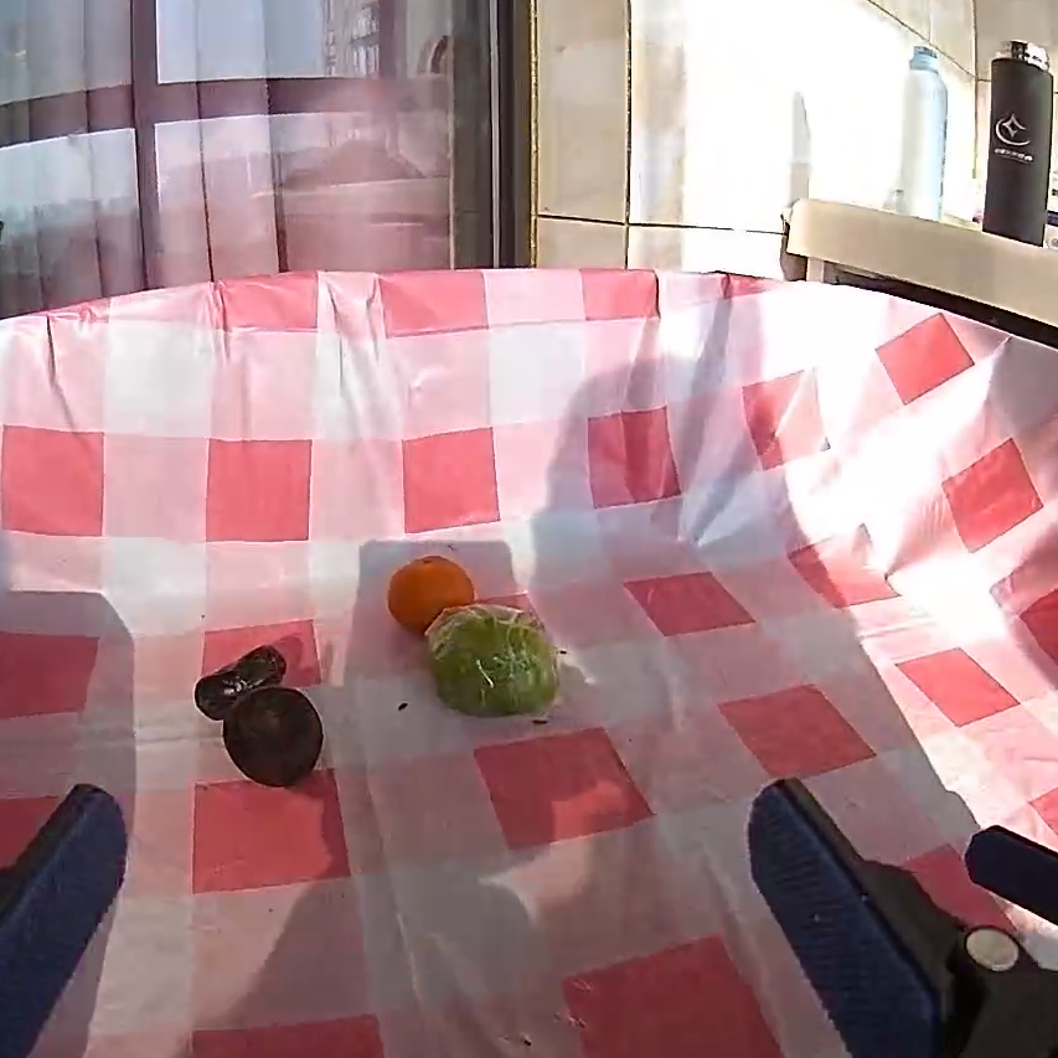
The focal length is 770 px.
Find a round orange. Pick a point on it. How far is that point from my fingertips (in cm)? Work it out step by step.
Where the fingertips would meet: pixel (437, 777), depth ≈ 13.1 cm
Round orange: pixel (426, 587), depth ≈ 36.4 cm
Forward = object depth - fingertip depth = 36.4 - 13.1 = 23.3 cm
Right of the fingertips ≈ -0.6 cm
Down from the fingertips ≈ -3.0 cm
Total distance = sqrt(forward^2 + right^2 + down^2) = sqrt(23.3^2 + (-0.6)^2 + (-3.0)^2) = 23.5 cm
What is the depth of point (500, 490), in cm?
43.5
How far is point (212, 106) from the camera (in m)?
0.55
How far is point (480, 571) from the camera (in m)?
0.42
